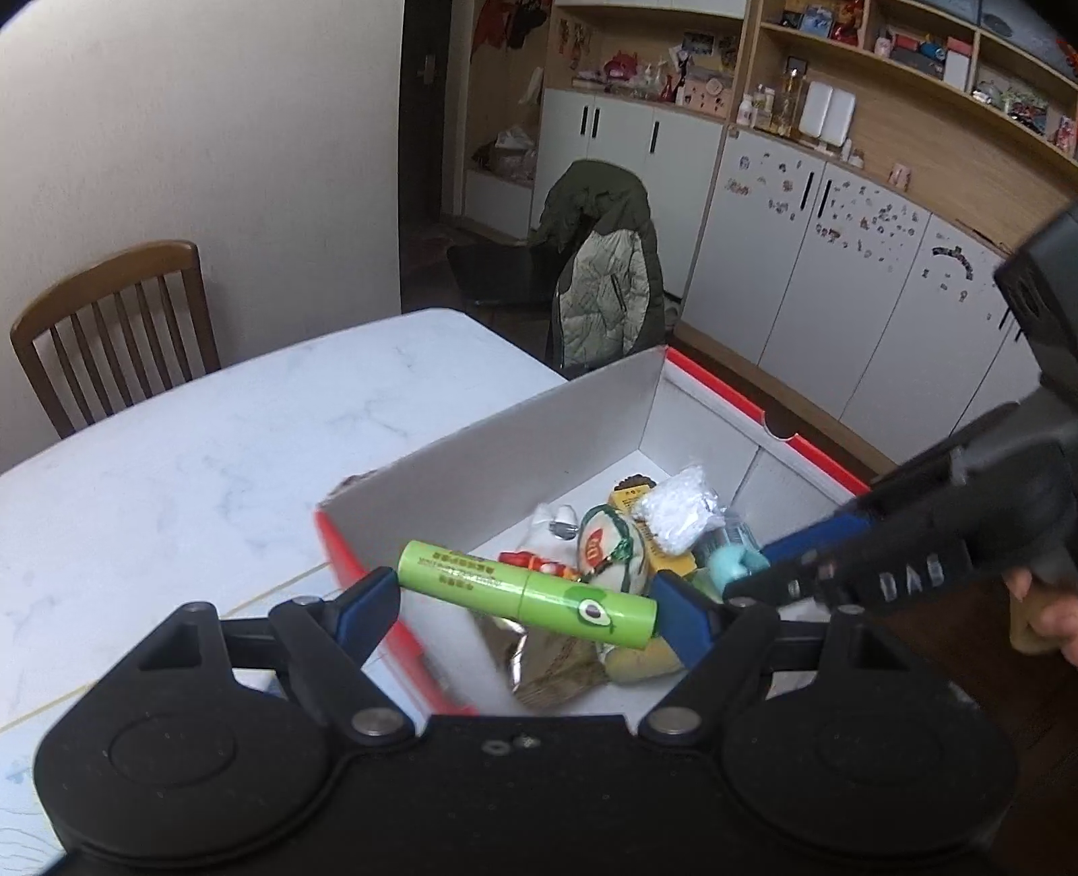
Q1. Switching sharp focus from the brown foil packet at column 548, row 667 to the green tube, should the focus distance move farther or nearer?
(A) farther
(B) nearer
A1. B

Q2. If the rule is 'grab the brown foil packet at column 548, row 667 unless it is closer to the camera than the green tube', should the brown foil packet at column 548, row 667 be grabbed?
(A) no
(B) yes
A2. B

